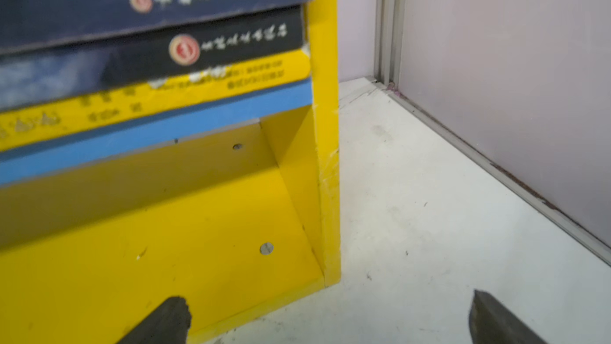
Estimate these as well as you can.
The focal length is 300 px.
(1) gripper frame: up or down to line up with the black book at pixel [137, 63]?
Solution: Up.
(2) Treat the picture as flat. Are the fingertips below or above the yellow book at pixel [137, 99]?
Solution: Below.
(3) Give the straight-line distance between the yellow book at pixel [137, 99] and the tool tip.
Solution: 85 mm.
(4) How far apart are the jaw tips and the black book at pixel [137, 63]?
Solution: 90 mm.
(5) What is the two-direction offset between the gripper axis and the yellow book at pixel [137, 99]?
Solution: Left 57 mm, up 57 mm.
